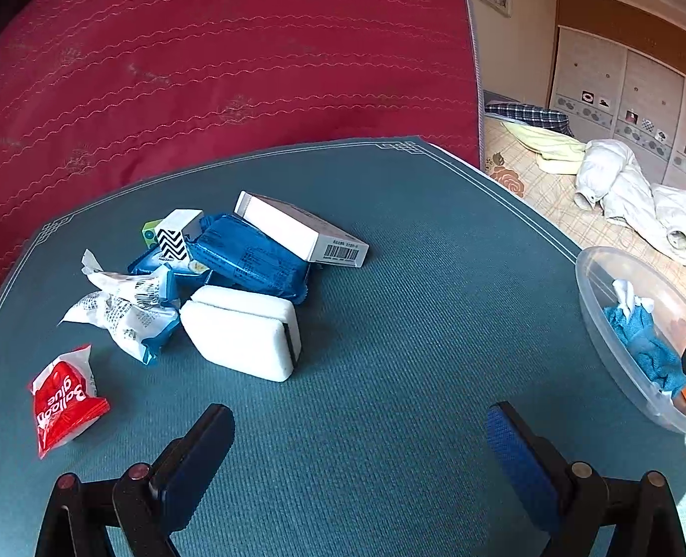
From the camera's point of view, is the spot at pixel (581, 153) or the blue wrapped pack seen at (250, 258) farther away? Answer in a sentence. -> The spot at pixel (581, 153) is the farther one.
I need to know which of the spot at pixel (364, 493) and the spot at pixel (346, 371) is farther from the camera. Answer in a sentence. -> It would be the spot at pixel (346, 371).
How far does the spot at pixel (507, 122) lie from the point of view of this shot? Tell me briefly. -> Depth: 951 millimetres.
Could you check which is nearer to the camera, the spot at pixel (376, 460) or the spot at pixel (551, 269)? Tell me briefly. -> The spot at pixel (376, 460), it seems.
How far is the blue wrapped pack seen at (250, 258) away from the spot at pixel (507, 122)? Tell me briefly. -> Estimated: 1173 millimetres.
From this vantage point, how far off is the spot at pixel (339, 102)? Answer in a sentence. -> I'd say 555 millimetres.
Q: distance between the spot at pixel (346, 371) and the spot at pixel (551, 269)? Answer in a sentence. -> I'd say 236 millimetres.
